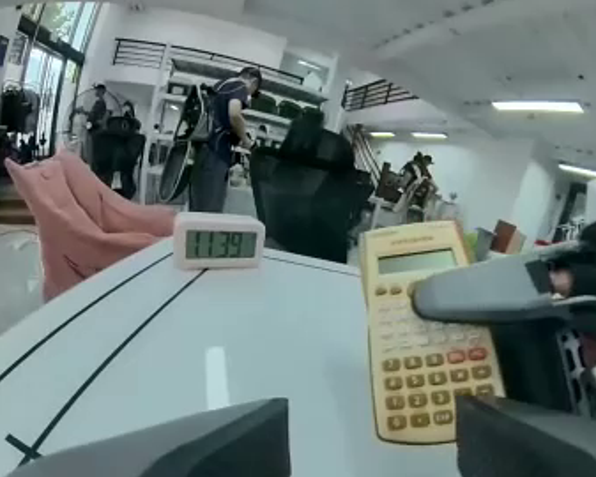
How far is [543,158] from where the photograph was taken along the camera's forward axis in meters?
3.704

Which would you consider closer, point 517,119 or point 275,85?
point 275,85

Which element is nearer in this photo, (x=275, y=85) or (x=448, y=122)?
(x=275, y=85)

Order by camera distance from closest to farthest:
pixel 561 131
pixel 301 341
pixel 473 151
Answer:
pixel 301 341 < pixel 561 131 < pixel 473 151

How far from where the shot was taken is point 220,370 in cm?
22.6

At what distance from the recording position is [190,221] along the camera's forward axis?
15.54 inches

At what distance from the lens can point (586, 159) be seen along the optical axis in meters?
3.051

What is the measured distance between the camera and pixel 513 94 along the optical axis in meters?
2.792

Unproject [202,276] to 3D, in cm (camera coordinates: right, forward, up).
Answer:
(-14.1, 39.8, -5.3)

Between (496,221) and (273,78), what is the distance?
4.406 m

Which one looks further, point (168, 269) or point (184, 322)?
point (168, 269)

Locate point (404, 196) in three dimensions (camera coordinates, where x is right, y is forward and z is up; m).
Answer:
(1.393, 3.389, 0.591)

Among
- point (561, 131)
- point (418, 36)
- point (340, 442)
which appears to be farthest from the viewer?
point (561, 131)

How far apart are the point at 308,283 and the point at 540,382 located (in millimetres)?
364

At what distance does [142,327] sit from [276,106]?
3.210 m

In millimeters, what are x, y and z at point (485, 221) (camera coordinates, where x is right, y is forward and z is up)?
(3538, 4299, 423)

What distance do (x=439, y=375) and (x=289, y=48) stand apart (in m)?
5.477

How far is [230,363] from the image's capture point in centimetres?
23.7

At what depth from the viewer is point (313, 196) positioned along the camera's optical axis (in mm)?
1117

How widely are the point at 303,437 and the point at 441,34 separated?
3.480 m

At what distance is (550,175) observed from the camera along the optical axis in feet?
12.664

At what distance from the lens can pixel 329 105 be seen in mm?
3420

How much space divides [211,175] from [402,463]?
2097mm
